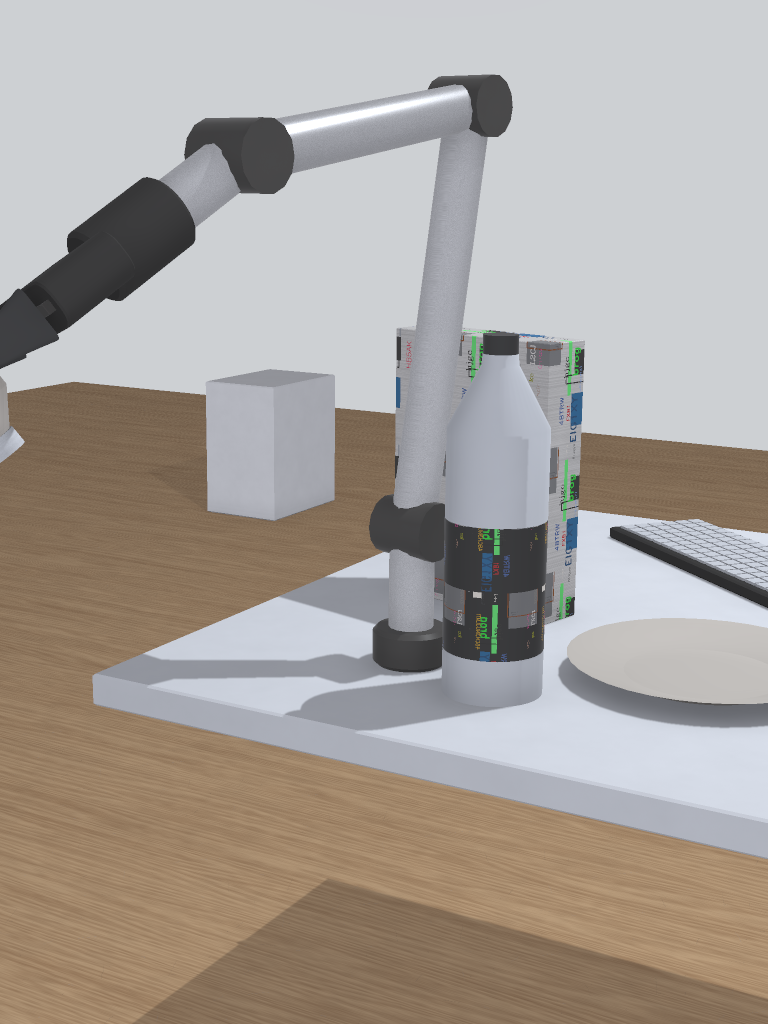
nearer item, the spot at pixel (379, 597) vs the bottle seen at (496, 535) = bottle seen at (496, 535)
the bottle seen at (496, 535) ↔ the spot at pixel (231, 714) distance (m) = 0.3
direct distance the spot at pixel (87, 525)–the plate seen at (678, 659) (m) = 3.5
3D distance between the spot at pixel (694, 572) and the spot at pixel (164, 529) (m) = 3.1
